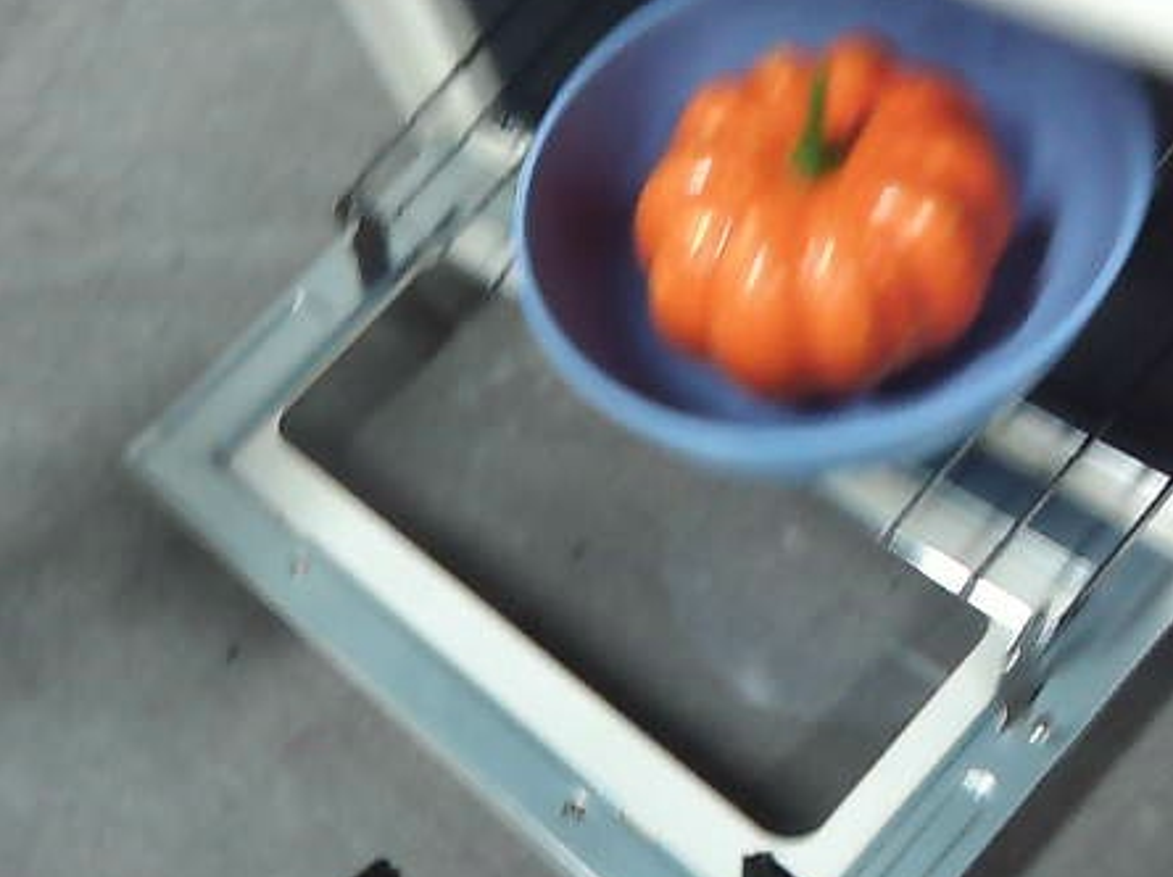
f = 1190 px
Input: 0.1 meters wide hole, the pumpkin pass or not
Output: yes
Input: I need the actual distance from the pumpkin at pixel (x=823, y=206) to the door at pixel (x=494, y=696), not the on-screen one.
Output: 0.157 meters
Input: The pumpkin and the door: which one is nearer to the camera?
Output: the pumpkin
